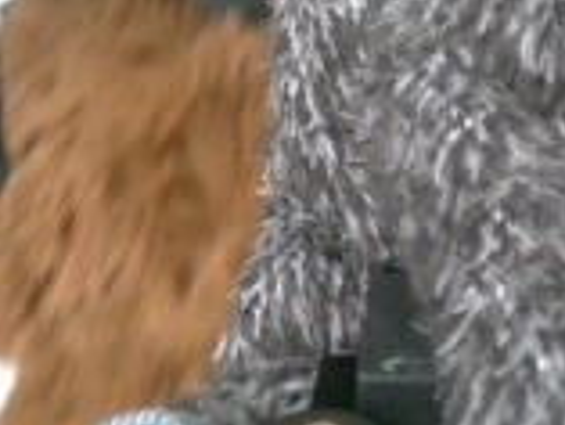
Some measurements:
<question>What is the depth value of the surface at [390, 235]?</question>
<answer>About 9.0 cm.</answer>
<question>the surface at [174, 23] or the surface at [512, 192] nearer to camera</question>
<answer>The surface at [512, 192].</answer>
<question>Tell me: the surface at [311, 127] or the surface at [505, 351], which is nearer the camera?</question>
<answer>The surface at [505, 351].</answer>
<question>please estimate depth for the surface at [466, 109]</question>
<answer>About 8.0 cm.</answer>
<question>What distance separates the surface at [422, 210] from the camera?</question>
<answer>About 8.0 cm.</answer>
